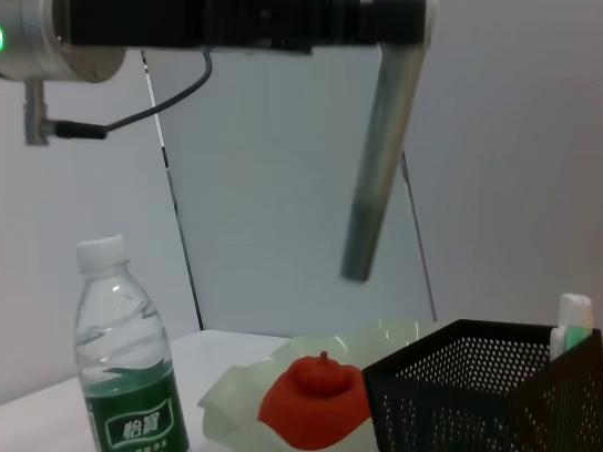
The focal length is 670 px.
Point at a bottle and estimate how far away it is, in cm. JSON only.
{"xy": [123, 355], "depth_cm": 43.0}
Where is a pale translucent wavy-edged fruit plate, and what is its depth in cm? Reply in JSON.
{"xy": [231, 402], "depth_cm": 48.0}
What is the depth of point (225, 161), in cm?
82.6
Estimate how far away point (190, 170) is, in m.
0.887
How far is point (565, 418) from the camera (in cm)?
25.8
